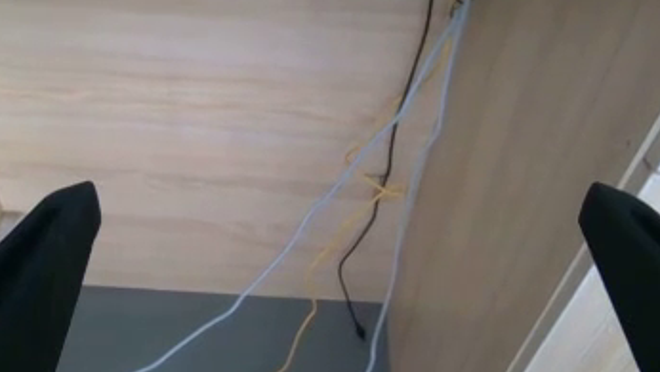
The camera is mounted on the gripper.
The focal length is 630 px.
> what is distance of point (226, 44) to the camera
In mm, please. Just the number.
629
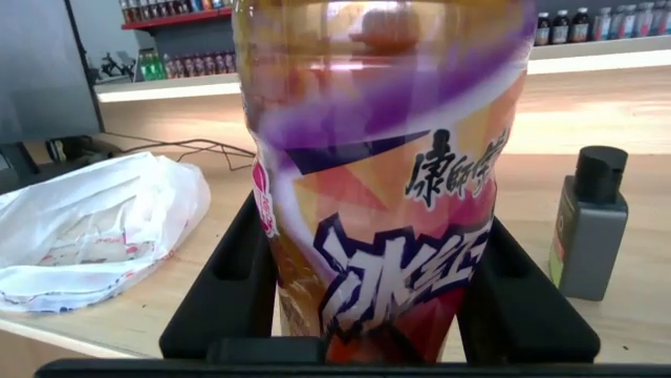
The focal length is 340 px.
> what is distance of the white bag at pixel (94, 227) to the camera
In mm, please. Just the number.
471
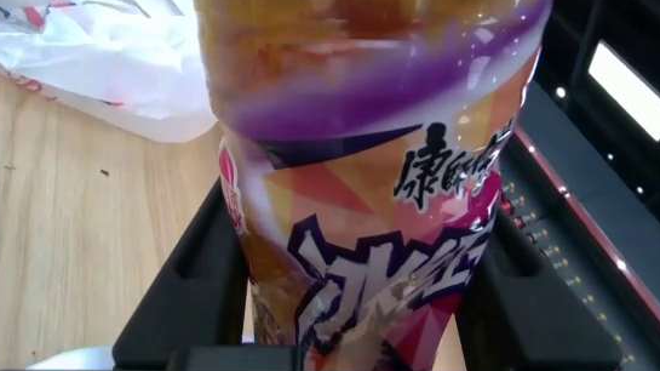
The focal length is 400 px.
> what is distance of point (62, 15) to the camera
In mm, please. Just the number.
239
